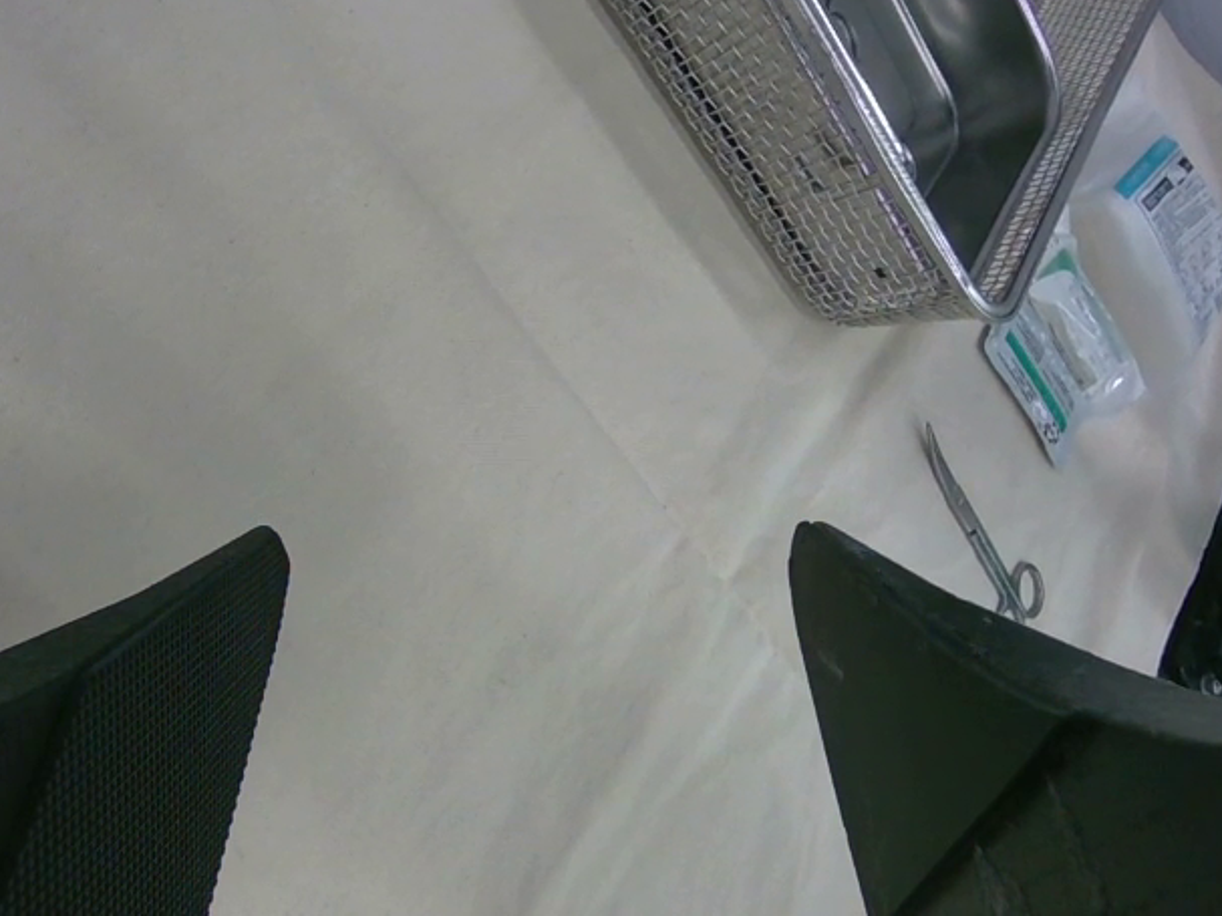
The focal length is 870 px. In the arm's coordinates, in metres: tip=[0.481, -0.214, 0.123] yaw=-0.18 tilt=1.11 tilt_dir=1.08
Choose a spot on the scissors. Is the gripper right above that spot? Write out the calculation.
Scissors: pixel (1017, 578)
Spot straight below the gripper: (341, 552)
Gap right in the picture ~ 0.350 m
Gap up in the picture ~ -0.009 m
Picture right, in the arm's axes = (cos(yaw), sin(yaw)) = (cos(-0.18), sin(-0.18)) = (0.984, -0.179)
Picture up, in the arm's axes = (-sin(yaw), cos(yaw)) = (0.179, 0.984)
Move = gap right * picture right + gap up * picture up = 0.350 * (0.984, -0.179) + (-0.009) * (0.179, 0.984) = (0.343, -0.072) m
New position = tip + move = (0.481, -0.214) + (0.343, -0.072) = (0.824, -0.286) m
Length of the move = sqrt(0.343**2 + (-0.072)**2) = 0.350 m
Lined up (within 0.02 m)? 0.350 >= 0.02, so no
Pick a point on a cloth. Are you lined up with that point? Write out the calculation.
Cloth: pixel (188, 250)
Spot straight below the gripper: (341, 552)
Gap right in the picture ~ -0.045 m
Gap up in the picture ~ 0.072 m
Picture right, in the arm's axes = (cos(yaw), sin(yaw)) = (cos(-0.18), sin(-0.18)) = (0.984, -0.179)
Picture up, in the arm's axes = (-sin(yaw), cos(yaw)) = (0.179, 0.984)
Move = gap right * picture right + gap up * picture up = -0.045 * (0.984, -0.179) + 0.072 * (0.179, 0.984) = (-0.031, 0.079) m
New position = tip + move = (0.481, -0.214) + (-0.031, 0.079) = (0.450, -0.135) m
Length of the move = sqrt((-0.031)**2 + 0.079**2) = 0.085 m
Lined up (within 0.02 m)? 0.085 >= 0.02, so no
